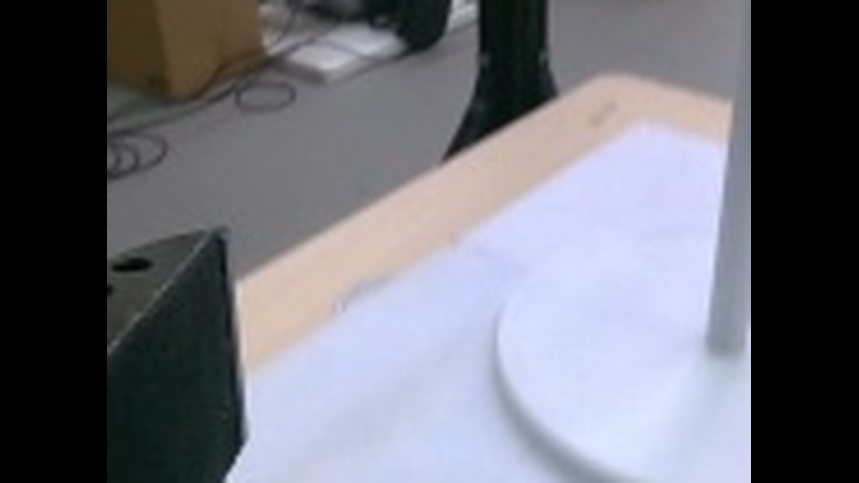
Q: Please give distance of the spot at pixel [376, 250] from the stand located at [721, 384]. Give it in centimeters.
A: 21.6
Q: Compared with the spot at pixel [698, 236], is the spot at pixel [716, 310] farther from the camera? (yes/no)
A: No.
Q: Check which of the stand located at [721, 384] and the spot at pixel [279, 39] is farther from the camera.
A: spot at pixel [279, 39]
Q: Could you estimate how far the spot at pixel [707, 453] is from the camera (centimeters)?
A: 38.9
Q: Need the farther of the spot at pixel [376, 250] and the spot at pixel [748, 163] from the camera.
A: spot at pixel [376, 250]
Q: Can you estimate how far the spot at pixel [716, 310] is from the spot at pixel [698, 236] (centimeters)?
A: 10.1
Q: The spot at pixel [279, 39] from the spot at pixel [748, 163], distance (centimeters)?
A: 221.9
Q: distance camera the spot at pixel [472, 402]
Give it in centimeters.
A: 43.7
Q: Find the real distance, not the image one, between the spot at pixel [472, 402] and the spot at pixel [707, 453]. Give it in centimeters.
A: 10.4
